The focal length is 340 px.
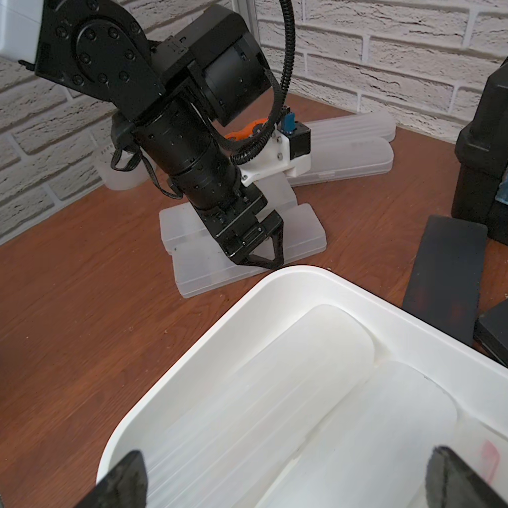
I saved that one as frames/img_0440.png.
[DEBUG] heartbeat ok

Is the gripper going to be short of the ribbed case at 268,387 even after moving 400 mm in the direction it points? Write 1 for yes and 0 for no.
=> 0
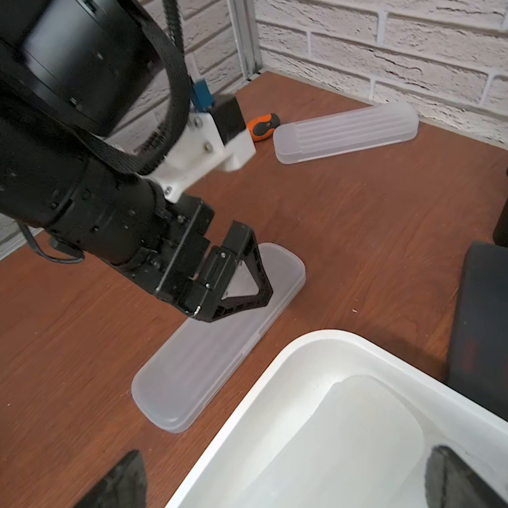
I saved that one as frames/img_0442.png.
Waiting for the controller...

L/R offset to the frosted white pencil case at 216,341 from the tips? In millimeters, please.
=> Left: 82 mm.
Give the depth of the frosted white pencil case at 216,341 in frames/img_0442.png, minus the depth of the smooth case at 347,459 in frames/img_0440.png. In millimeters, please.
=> 87 mm.
